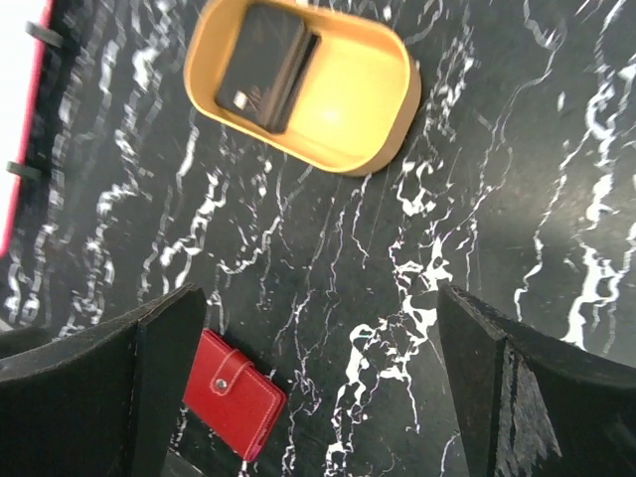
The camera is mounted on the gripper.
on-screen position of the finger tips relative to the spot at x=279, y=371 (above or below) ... above
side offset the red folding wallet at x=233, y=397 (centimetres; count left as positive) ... 8.5
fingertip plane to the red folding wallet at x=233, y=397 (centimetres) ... 5.6
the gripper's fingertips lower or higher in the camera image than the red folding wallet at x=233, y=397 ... higher
